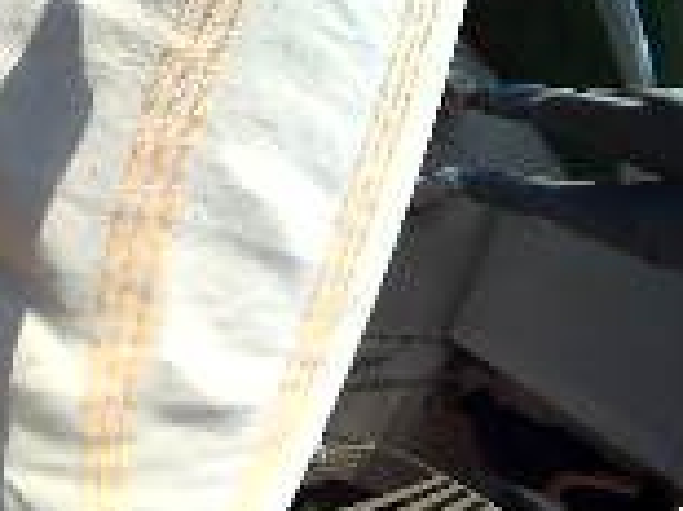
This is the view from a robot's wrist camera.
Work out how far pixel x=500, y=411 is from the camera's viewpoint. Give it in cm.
156.6 centimeters
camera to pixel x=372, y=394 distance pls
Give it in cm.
143.6 centimeters
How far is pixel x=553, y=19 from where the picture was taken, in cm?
140.5 centimeters
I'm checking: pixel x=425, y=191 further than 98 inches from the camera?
no
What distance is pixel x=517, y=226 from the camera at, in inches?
58.1 inches
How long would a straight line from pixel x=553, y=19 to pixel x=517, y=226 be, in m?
1.214 meters
